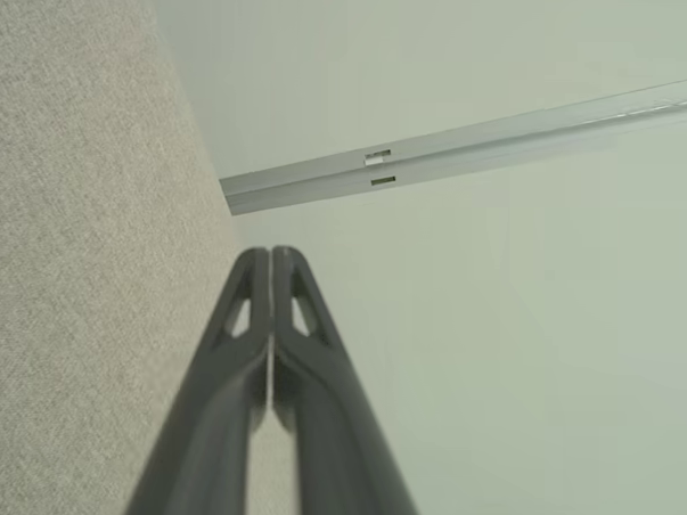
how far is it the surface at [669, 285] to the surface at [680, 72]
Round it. approx. 0.33 m
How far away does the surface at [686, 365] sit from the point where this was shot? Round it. approx. 0.99 m
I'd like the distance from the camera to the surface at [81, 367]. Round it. approx. 0.22 m
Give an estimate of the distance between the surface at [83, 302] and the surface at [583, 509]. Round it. approx. 1.25 m
